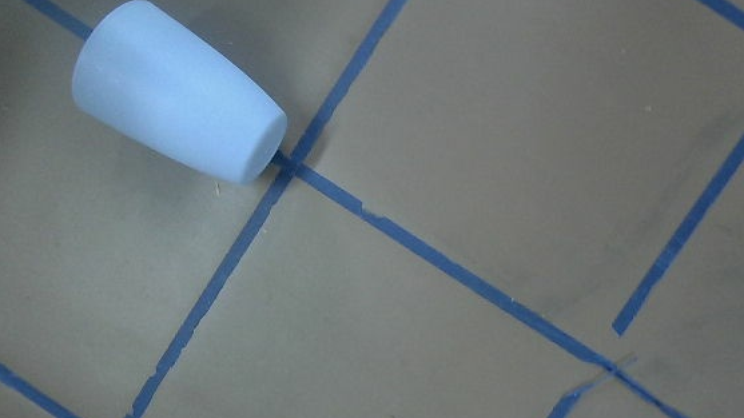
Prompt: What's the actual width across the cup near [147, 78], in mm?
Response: 70

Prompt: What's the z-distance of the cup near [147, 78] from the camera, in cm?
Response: 34.6

